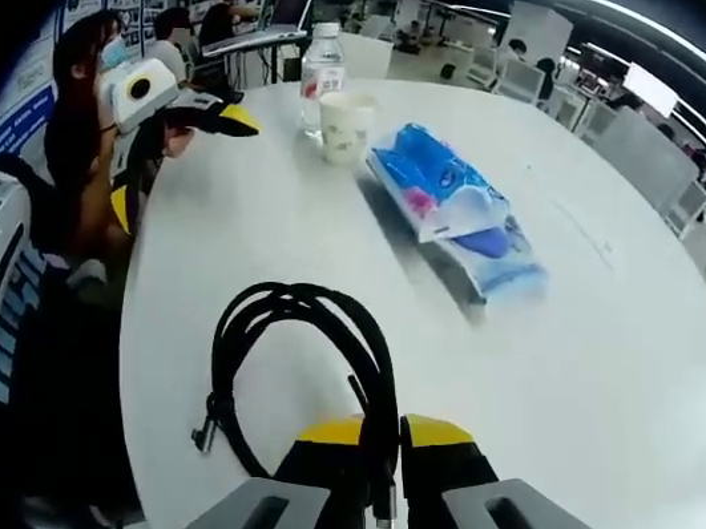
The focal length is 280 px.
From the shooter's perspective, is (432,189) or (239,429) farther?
(432,189)

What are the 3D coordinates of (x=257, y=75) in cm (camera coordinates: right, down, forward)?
(-58.3, -111.5, 131.5)

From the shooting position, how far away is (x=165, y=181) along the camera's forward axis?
1.065ft

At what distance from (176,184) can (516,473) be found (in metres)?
0.475

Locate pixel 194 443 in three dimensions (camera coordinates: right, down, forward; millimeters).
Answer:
(-111, 115, 140)

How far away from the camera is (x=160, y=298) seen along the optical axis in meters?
0.210

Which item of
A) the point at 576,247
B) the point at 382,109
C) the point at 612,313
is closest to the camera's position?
the point at 612,313

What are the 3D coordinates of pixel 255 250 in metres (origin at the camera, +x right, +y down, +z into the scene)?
(-0.089, -0.014, 0.248)

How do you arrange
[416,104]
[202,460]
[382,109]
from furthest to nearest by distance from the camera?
[416,104] → [382,109] → [202,460]

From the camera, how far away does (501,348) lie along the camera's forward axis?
0.197m

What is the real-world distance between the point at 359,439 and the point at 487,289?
16.6 cm

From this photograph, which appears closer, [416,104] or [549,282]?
[549,282]

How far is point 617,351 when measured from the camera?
192 mm

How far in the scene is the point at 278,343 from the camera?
0.635 feet

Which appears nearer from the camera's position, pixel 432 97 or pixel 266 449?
pixel 266 449

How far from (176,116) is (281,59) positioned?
1.649m

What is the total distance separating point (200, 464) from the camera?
132 millimetres

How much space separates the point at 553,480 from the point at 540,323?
14.3 cm

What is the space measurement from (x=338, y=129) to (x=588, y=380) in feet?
1.214

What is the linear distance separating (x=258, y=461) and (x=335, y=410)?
63 mm

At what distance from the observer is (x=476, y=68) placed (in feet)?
8.638

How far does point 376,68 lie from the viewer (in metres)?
1.790

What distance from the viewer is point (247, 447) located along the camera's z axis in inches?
5.63
